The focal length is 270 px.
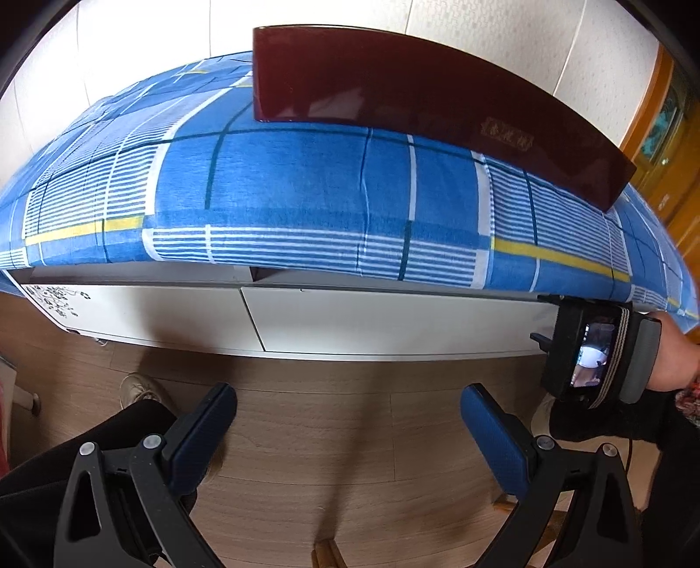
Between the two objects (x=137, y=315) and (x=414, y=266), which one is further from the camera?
(x=137, y=315)

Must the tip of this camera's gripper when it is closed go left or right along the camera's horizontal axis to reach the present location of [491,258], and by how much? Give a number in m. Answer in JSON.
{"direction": "right", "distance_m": 0.077}

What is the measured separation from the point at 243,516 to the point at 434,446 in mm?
376

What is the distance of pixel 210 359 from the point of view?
481 mm

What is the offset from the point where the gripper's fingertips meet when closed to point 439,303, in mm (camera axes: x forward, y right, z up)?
(142, 97, 36)

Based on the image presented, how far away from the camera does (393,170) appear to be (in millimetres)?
117

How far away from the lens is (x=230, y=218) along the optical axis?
114 mm

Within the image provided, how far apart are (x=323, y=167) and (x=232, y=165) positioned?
0.148 feet

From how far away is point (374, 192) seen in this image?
0.117m

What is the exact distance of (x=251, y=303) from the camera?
0.267 metres

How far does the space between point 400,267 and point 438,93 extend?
9.4cm

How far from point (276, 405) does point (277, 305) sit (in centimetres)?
26.4

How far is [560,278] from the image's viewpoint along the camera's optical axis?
0.427 feet

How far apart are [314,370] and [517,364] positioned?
18.70 inches

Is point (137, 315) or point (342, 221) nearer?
point (342, 221)

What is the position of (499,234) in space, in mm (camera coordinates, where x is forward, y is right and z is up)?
(125, 82, 38)

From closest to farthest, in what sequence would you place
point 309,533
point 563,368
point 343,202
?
1. point 343,202
2. point 563,368
3. point 309,533

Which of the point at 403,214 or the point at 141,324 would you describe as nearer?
the point at 403,214

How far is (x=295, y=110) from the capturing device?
0.110 metres

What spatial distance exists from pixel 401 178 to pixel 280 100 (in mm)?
75

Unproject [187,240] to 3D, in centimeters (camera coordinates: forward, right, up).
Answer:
(11.7, -8.2, 3.3)

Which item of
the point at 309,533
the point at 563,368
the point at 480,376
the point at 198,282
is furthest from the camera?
the point at 480,376

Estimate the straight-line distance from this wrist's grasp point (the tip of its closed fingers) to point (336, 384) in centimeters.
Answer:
37.4

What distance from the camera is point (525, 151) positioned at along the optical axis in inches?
4.54

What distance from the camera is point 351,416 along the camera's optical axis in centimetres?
45.8

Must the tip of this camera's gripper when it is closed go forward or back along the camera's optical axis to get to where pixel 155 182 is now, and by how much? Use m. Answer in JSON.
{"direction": "back", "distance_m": 0.024}

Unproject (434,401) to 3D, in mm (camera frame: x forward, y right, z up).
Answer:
(485, 171, -190)
